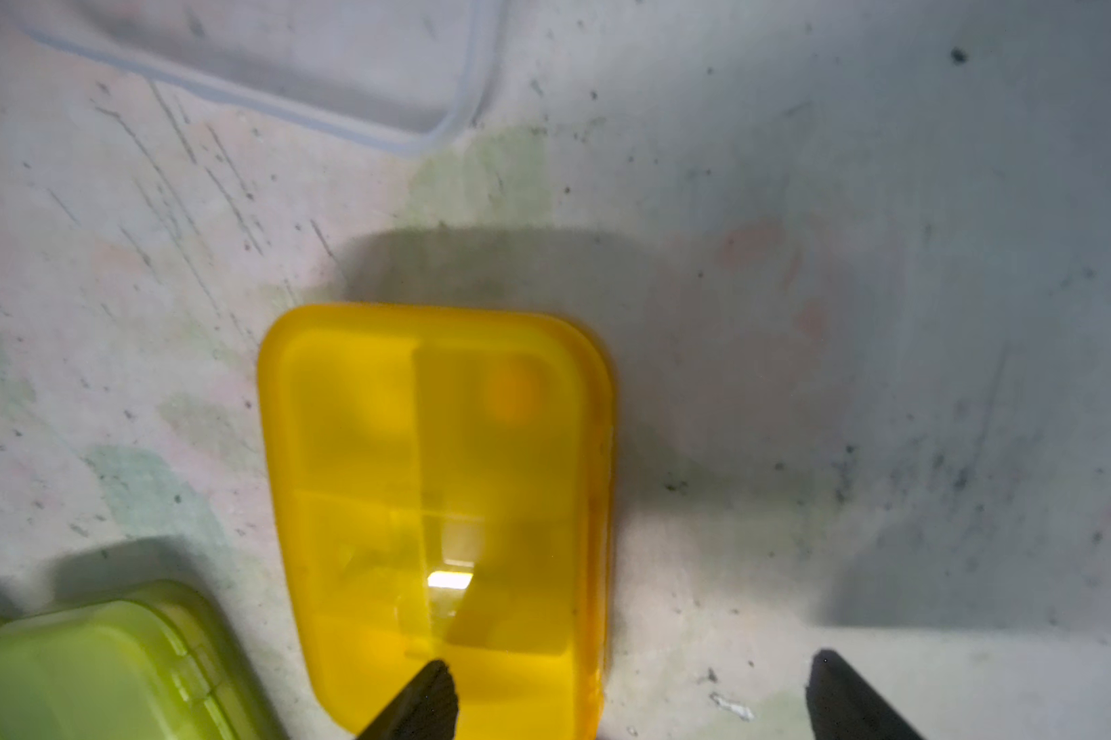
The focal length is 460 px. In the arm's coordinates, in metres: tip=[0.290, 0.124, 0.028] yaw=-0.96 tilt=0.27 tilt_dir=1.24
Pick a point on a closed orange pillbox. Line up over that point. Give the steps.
Closed orange pillbox: at (430, 483)
Where the gripper would land: (634, 609)
Error right in the image ≈ -0.039 m
Error up in the image ≈ 0.036 m
Image right, in the arm's axes = (cos(yaw), sin(yaw)) = (cos(-0.96), sin(-0.96)) = (0.574, -0.819)
Image up, in the arm's axes = (-sin(yaw), cos(yaw)) = (0.819, 0.574)
Move = error right × image right + error up × image up = -0.039 × (0.574, -0.819) + 0.036 × (0.819, 0.574) = (0.007, 0.053) m
Goal = tip + move = (0.290, 0.124) + (0.007, 0.053) = (0.297, 0.177) m
Distance to move = √(0.007² + 0.053²) = 0.053 m
Lined up before the move (within 0.02 m)? 0.053 ≥ 0.02, so no
